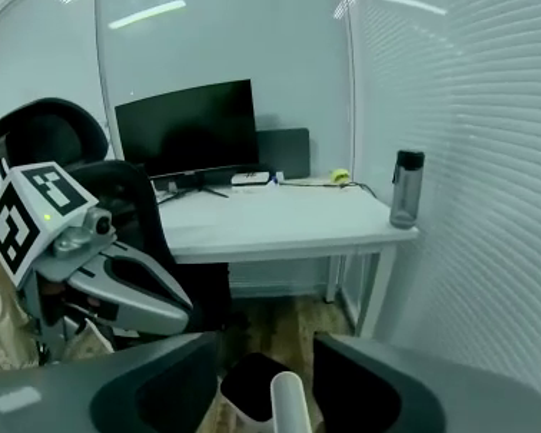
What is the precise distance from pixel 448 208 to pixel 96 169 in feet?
2.671

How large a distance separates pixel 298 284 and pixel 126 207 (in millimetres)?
1195

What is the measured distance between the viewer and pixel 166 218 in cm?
71.5

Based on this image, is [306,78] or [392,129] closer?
[392,129]

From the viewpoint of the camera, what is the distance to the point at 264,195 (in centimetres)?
87.1

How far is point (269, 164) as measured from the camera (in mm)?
1005

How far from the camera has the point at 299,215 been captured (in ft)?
2.224

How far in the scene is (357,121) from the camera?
0.985 metres

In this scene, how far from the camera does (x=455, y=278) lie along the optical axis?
455 millimetres

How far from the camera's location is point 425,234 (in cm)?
58.7

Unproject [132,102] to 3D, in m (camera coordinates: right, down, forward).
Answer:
(-0.588, -0.494, 0.772)

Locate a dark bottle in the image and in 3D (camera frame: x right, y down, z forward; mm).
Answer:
(407, 191), at (359, -66, 519)

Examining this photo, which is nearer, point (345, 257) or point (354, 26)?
point (354, 26)

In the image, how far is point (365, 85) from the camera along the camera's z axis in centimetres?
87.0

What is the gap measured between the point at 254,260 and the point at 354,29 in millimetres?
1126

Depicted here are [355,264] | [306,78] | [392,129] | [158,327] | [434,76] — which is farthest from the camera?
[355,264]

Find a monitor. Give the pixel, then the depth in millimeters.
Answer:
[183,132], 842 millimeters

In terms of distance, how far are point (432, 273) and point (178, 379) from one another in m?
0.714

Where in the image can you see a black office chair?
(46, 139)

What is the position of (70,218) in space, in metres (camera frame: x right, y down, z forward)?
(-0.160, 0.001, 0.136)

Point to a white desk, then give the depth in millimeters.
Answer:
(275,224), 628 millimeters
